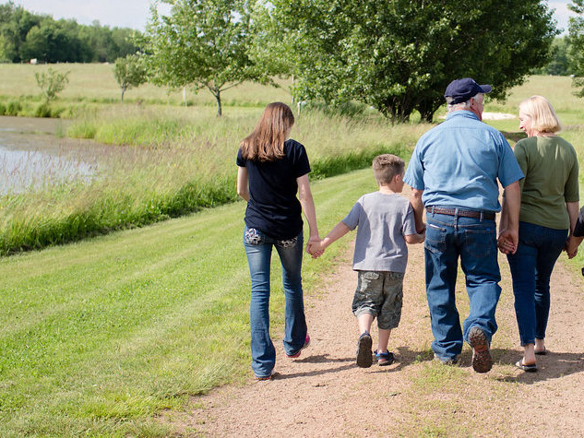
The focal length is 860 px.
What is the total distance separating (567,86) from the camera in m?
76.4

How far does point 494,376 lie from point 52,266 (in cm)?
644

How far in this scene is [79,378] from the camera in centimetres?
561

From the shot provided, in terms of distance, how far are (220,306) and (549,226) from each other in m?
3.30

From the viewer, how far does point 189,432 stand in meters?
4.73

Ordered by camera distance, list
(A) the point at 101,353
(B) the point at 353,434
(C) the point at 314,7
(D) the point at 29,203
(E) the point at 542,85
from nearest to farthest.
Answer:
(B) the point at 353,434
(A) the point at 101,353
(D) the point at 29,203
(C) the point at 314,7
(E) the point at 542,85

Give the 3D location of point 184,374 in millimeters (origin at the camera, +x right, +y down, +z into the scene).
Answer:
(-695, 1007, 5547)

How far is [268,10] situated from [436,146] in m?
24.8

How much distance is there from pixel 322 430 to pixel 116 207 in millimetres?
9730

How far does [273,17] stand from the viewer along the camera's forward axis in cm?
2812

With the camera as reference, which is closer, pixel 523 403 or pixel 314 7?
pixel 523 403

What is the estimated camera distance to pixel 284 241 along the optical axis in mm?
5220

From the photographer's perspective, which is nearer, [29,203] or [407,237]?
[407,237]

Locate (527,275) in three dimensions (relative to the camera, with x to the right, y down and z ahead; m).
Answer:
(1.43, 0.34, 5.18)

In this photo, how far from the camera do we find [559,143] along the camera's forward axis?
504 centimetres

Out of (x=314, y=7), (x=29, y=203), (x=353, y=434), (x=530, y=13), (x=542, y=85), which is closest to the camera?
(x=353, y=434)

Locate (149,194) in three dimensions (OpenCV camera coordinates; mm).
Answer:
(-2459, -432, 14916)

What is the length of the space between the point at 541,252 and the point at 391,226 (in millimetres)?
922

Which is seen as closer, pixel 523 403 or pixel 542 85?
pixel 523 403

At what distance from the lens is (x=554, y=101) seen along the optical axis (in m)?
61.0

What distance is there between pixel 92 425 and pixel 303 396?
1245 mm

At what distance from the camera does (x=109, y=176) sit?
15.0 meters

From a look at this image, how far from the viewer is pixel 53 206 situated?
12.7 metres
